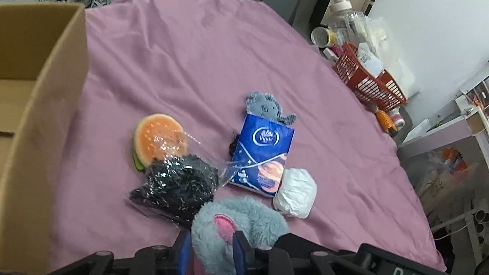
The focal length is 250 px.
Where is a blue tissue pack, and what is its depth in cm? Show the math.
Pixel: (263, 146)
Edges: (250, 189), (271, 120)
Size in pixels = √((271 - 250)² + (189 - 120)²) = 72 px
Physical size ≈ 7.3 cm
Depth = focal length × physical size / size in pixels = 250 × 7.3 / 72 = 25.3 cm
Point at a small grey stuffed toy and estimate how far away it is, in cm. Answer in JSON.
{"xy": [259, 104], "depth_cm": 30.8}
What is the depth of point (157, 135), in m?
0.219
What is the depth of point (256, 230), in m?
0.149
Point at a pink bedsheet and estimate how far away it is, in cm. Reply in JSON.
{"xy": [187, 58], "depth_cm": 30.9}
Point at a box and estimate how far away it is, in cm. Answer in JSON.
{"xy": [14, 64], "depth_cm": 17.6}
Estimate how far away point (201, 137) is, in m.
0.259
